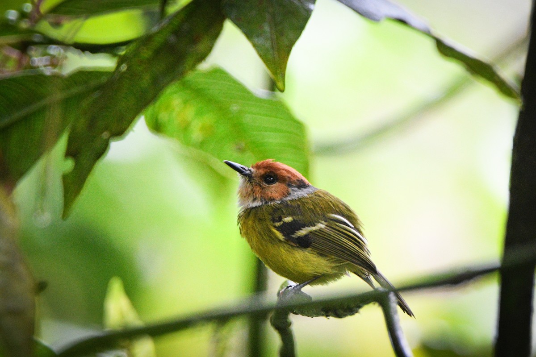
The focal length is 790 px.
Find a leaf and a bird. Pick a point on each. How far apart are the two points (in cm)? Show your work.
Leaf: at (228, 121), depth ≈ 30.9 cm
Bird: at (302, 228), depth ≈ 31.9 cm
Difference in the image plane ≈ 5.2 cm
Depth difference = 31.9 − 30.9 = 1.0 cm
Total distance = √(difference in the image plane² + depth difference²) = √(5.2² + 1.0²) = 5.3 cm
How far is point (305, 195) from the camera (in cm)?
31.9
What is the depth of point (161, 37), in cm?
28.1
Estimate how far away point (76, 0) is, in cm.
33.3
